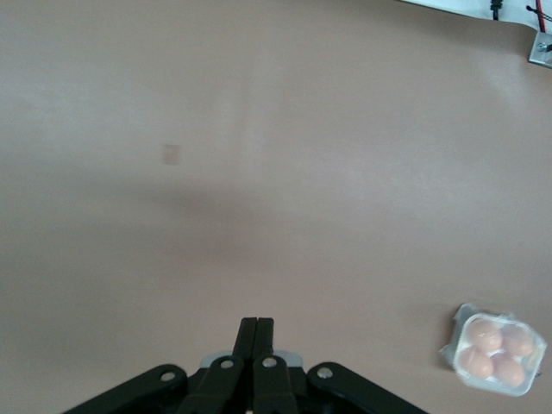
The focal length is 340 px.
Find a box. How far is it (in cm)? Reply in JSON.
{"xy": [493, 350], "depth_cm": 48.1}
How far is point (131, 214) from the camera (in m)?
0.504
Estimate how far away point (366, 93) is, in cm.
48.1
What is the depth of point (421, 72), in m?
0.477
